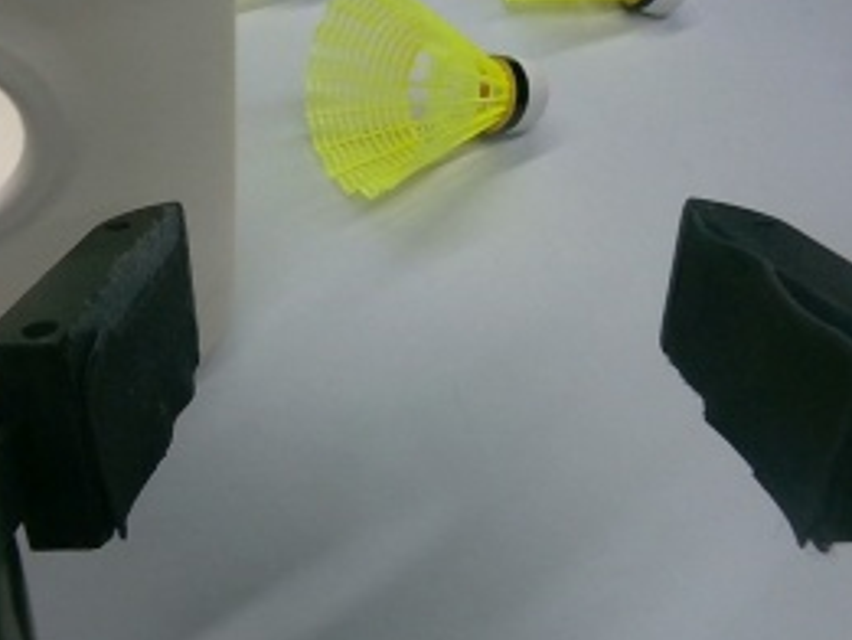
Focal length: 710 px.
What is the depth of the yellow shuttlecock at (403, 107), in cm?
22.1
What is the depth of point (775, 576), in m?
0.166
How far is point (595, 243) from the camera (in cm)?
23.1
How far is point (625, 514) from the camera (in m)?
0.172
